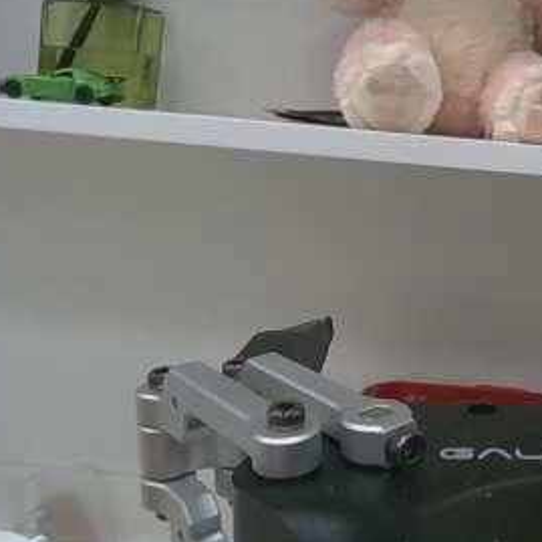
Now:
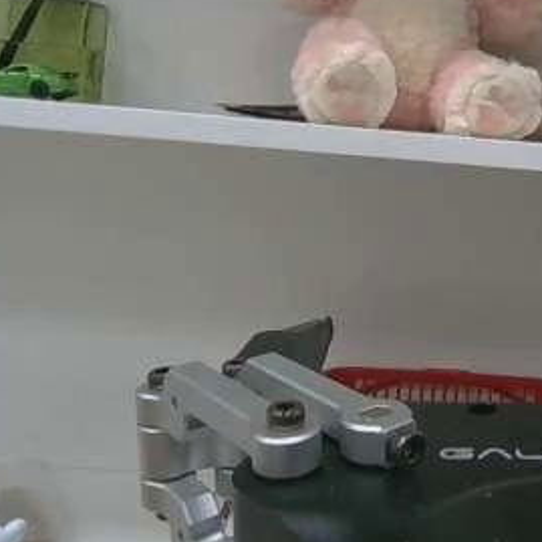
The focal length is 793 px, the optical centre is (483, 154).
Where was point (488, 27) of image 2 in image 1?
out of view
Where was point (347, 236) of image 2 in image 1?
[399, 246]
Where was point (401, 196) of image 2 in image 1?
[456, 205]
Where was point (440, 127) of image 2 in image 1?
[489, 133]
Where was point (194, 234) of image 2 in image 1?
[246, 242]
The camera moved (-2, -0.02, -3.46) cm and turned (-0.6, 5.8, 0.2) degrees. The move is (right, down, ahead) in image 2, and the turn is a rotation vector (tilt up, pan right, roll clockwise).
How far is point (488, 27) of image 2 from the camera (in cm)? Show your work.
Same point in image 1: out of view, so can't triangulate
Depth by eye ≈ 65.7 cm
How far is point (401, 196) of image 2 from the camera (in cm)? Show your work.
Same point in image 1: (456, 205)
Lens distortion: small
Without the rotation = (456, 205) rotated by (0.6, -5.8, -0.2) degrees = (375, 197)
Shift in x = 375 - 401 = -26 px
Pixels from centre = 375 - 483 = -108 px
Depth = (focal length × move right - pixels from centre × move ahead) / shift = (793 × (-2) - (-108) × (-3.46)) / (-26) = (-1586 - 373.68) / (-26) = -1959.68 / (-26) = 75.4 cm
